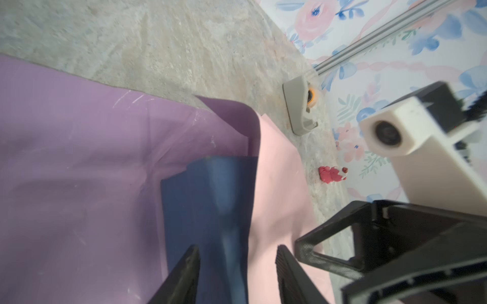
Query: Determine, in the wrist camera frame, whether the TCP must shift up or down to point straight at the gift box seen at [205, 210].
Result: Up
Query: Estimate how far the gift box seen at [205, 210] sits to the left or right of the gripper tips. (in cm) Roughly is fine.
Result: Left 2 cm
